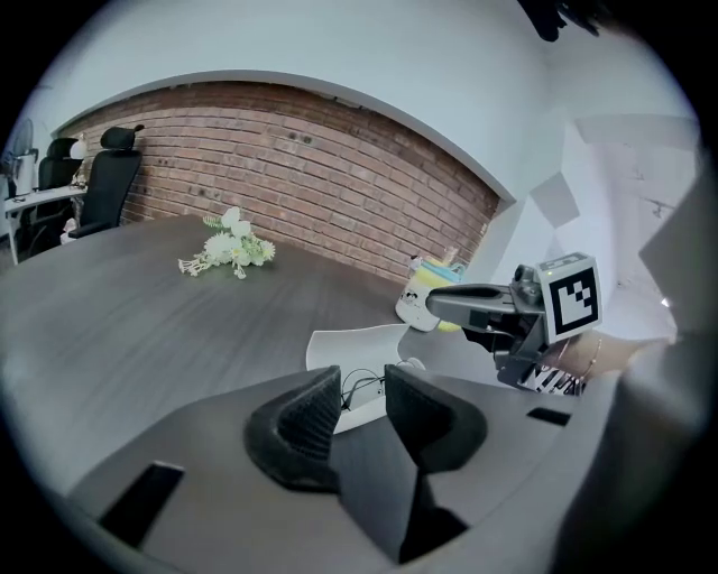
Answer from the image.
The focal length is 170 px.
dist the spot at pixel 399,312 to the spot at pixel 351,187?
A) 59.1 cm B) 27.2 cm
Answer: A
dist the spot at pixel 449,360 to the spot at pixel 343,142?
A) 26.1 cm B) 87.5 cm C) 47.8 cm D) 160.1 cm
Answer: B
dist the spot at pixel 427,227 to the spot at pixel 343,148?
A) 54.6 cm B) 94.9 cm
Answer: A
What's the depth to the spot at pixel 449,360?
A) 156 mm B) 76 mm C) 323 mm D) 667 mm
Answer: C
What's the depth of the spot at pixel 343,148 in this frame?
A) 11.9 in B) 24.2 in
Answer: B
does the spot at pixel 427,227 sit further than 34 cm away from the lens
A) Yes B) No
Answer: A
